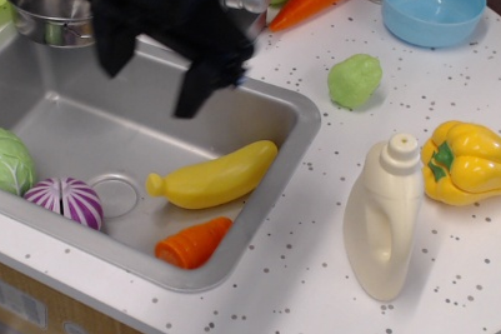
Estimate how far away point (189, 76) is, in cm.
39.4
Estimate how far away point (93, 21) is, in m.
0.408
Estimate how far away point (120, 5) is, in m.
0.405
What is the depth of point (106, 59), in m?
0.427
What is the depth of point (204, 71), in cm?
38.6
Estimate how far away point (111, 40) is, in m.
0.415
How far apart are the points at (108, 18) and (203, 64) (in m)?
0.057
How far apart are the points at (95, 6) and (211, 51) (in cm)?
6.7
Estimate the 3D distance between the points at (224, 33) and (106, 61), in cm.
8.0
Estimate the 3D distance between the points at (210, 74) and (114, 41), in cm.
6.6
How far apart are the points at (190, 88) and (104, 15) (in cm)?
5.9
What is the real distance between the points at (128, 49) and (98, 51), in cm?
2.4
